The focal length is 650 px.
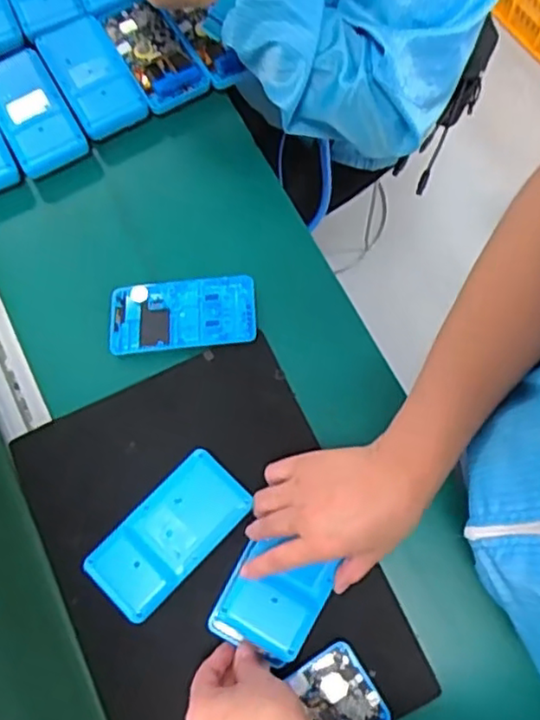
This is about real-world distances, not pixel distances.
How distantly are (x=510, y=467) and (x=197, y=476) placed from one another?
0.264m

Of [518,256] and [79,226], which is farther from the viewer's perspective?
[79,226]

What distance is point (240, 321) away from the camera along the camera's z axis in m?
0.606

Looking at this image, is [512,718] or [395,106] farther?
[395,106]

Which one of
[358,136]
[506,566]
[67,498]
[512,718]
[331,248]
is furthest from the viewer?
[331,248]

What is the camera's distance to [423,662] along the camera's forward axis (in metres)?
0.521

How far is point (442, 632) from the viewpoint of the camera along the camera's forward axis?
1.734 ft

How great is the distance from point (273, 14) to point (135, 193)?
0.220 metres

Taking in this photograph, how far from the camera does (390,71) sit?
1.893 ft

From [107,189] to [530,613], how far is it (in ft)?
1.788

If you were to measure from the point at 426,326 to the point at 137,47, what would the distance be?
3.358 ft

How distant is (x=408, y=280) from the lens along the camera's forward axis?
1.519 meters

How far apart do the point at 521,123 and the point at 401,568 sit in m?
1.305

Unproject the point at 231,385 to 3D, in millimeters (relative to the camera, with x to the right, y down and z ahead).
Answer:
(-35, 24, 599)

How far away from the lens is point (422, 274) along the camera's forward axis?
1528 millimetres

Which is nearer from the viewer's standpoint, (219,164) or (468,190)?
(219,164)

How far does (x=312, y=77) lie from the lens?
609 millimetres

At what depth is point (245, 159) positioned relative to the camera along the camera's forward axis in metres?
0.686

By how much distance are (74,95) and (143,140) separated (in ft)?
0.262

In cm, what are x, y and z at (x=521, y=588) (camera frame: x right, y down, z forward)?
(15.0, 13.7, 38.4)

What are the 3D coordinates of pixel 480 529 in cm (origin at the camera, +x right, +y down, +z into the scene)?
(13.4, 10.8, 40.9)

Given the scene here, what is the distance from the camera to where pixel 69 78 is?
68.1 centimetres

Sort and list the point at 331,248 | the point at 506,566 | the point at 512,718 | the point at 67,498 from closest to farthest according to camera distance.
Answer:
the point at 506,566
the point at 512,718
the point at 67,498
the point at 331,248
